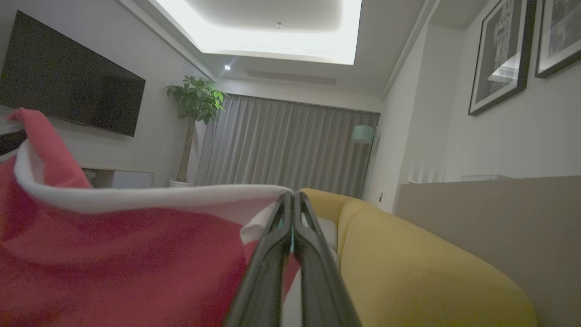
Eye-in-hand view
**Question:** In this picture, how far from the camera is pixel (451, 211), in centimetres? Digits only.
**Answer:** 86.0

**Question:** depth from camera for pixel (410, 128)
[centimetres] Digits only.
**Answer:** 169.8

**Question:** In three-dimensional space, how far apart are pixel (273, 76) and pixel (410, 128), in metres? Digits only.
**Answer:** 2.803

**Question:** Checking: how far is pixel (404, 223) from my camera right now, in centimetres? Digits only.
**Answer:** 88.4

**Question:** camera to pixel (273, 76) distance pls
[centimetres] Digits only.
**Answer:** 381.0

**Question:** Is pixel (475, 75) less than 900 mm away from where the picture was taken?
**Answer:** no

